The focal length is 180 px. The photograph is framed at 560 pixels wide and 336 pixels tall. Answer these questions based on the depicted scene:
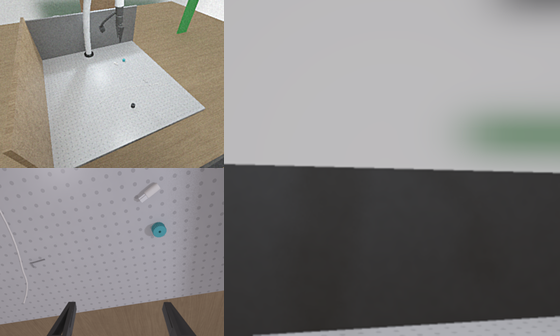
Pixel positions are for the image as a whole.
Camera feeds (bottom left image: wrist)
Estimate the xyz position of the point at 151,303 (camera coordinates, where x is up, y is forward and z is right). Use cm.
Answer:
(-56.4, 194.8, 43.7)

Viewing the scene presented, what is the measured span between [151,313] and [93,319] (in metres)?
0.68

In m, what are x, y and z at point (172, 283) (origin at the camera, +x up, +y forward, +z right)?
(-0.090, 0.502, 0.171)

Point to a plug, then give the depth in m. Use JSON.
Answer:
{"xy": [149, 192], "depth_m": 0.336}

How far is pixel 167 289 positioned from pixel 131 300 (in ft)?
0.37

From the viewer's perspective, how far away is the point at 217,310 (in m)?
2.06

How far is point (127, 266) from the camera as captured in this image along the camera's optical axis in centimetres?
46.0

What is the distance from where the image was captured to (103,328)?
2.21m

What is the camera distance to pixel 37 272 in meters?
0.46

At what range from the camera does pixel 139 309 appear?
6.574 ft

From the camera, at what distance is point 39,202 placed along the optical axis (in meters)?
0.35

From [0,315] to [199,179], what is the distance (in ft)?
2.17

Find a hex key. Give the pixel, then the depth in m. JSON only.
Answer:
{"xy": [36, 262], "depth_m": 0.438}

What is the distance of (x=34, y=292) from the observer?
508mm

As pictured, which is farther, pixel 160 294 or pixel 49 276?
pixel 160 294

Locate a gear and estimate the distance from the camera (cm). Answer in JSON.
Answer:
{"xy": [159, 229], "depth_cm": 37.7}

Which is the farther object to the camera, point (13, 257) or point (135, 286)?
point (135, 286)

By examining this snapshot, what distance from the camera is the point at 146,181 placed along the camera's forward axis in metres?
0.34

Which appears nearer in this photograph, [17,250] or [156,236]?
[156,236]

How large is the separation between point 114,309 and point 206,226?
1.76 meters
